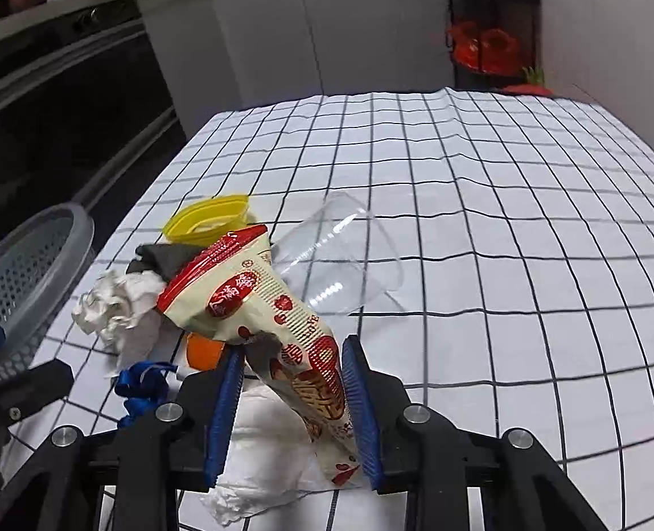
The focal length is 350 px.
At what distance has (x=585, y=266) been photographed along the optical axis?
210 millimetres

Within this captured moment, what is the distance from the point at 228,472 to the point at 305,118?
0.439 metres

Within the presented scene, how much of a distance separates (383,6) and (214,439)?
1388 millimetres

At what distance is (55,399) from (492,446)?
0.544ft

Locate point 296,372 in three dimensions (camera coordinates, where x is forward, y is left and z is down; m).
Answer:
(0.106, 0.009, 0.034)

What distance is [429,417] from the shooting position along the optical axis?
0.248 feet

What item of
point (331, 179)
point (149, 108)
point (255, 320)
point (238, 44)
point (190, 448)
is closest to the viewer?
point (190, 448)

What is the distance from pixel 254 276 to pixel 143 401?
0.116 metres

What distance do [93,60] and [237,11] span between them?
76.3 centimetres

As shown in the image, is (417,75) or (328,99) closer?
(328,99)

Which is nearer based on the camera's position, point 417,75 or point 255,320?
point 255,320

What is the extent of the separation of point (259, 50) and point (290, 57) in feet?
0.431

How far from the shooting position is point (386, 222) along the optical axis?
272mm

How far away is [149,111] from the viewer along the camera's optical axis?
2.591 feet

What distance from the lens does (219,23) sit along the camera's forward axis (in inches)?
43.62

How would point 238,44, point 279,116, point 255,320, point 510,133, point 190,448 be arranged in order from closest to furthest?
point 190,448 → point 255,320 → point 510,133 → point 279,116 → point 238,44

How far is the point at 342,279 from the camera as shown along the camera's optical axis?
0.235 meters

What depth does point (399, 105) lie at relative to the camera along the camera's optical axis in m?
0.450

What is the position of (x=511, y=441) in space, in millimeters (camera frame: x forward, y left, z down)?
(66, -44, 40)

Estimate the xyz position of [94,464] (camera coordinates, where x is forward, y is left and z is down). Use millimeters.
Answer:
(56, 51, 45)

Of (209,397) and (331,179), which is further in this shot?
(331,179)

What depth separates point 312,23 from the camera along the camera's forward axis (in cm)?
110.0

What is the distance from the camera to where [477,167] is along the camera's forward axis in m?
0.313
